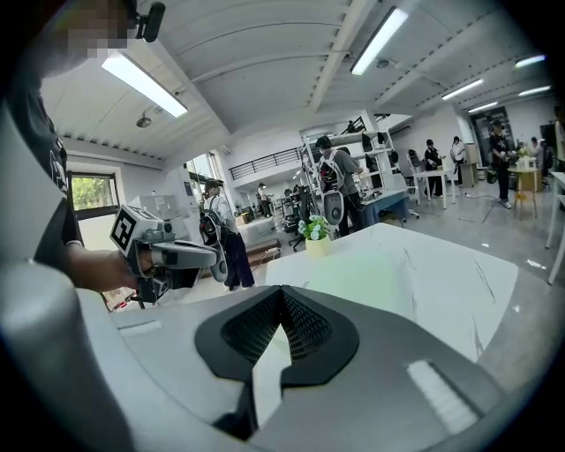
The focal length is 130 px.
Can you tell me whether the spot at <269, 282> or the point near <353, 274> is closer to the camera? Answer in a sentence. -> Between the spot at <269, 282> and the point near <353, 274>, the one that comes first in depth is the point near <353, 274>.
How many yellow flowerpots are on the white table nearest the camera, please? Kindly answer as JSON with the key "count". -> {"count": 1}
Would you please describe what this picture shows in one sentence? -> A fisheye view over a gripper's dark jaws shows a white table with a small potted plant, a person at the left with another handheld device, and several people standing around a bright, spacious workshop.
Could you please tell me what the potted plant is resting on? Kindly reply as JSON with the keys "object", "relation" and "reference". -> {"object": "potted plant", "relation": "on", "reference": "white table"}
